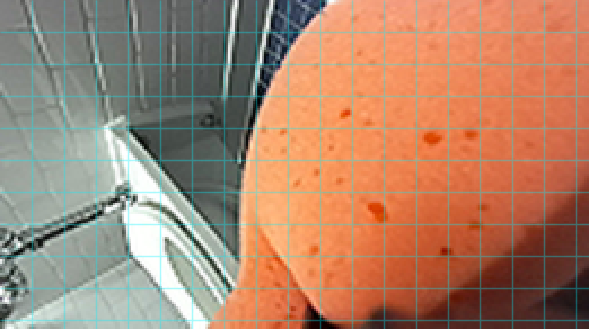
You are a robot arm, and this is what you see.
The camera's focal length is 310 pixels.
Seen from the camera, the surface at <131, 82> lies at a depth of 68.3 cm.
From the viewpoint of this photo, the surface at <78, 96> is 62.3 cm away.
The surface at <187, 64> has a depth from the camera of 75.7 cm.
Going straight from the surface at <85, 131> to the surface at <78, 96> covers 9.1 cm.
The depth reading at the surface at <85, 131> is 68.2 cm.
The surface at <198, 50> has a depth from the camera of 75.0 cm.
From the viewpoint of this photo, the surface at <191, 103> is 84.3 cm away.
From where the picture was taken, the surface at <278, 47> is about 82.5 cm away.
